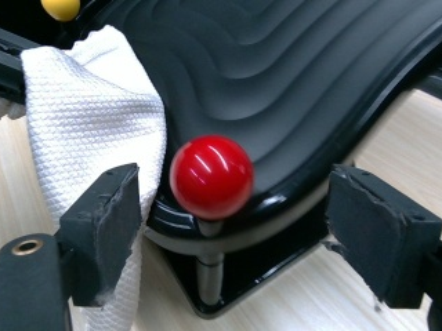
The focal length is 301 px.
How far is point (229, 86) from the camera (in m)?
0.180
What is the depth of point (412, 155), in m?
0.318
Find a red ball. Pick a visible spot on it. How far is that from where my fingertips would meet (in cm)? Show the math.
Where the fingertips would meet: pixel (230, 182), depth ≈ 11.2 cm
Red ball: pixel (212, 175), depth ≈ 10.5 cm
Forward = object depth − fingertip depth = 10.5 − 11.2 = -0.7 cm
Right of the fingertips ≈ -0.7 cm
Down from the fingertips ≈ -0.3 cm
Total distance = √(forward² + right² + down²) = √((-0.7)² + (-0.7)² + (-0.3)²) = 1.0 cm
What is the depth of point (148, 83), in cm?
18.8
